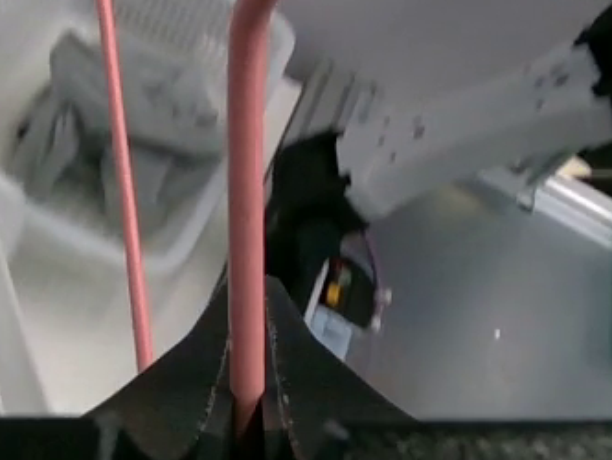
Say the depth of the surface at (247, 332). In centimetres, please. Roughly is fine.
10 cm
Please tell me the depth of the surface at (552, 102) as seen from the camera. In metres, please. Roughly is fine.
0.49 m
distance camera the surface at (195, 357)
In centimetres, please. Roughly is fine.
10 cm
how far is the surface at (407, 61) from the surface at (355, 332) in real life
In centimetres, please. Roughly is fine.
35 cm
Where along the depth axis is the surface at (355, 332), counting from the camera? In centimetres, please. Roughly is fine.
68 cm
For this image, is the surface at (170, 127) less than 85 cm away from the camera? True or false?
true
